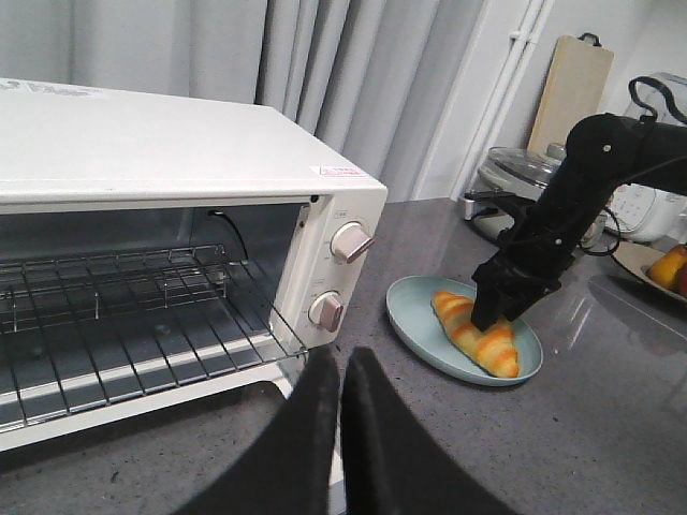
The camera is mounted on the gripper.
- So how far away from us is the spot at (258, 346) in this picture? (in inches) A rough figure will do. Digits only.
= 19
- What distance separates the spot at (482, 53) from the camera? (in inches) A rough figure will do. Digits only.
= 38
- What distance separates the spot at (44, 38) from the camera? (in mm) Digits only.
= 494
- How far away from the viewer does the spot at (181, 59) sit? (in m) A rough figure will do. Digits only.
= 0.56
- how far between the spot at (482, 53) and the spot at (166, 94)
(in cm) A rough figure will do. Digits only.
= 62
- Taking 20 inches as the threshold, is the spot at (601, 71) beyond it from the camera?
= Yes.
